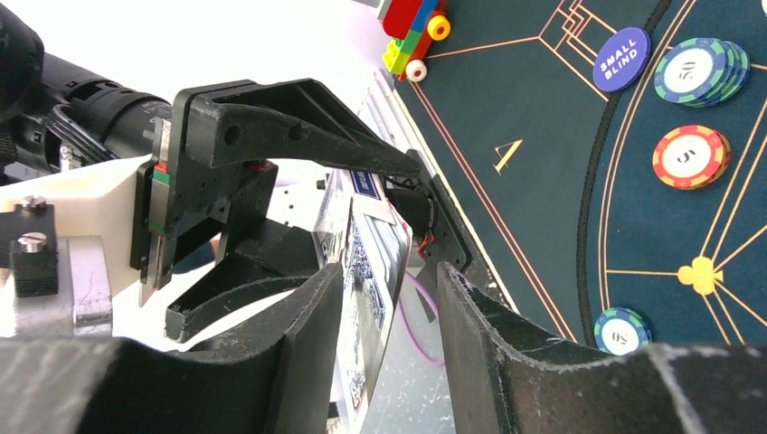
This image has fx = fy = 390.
In an image editor, if I drag the gripper horizontally until it overlaps the blue-white chip seen at (x=621, y=329), which direction, right or left, do I drag? Format: JSON
Answer:
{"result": "right"}
To place a caption next to the blue-white chip seen at (x=621, y=329) inside the gap between the blue-white chip seen at (x=621, y=329) and the gripper, should it sit to the left or right of the blue-white chip seen at (x=621, y=329)? Format: JSON
Answer:
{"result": "left"}
